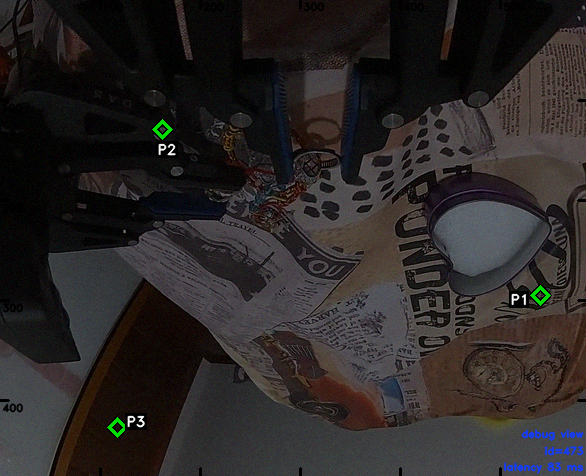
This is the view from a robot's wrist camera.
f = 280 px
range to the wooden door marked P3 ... 127.4 centimetres
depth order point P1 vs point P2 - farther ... point P1
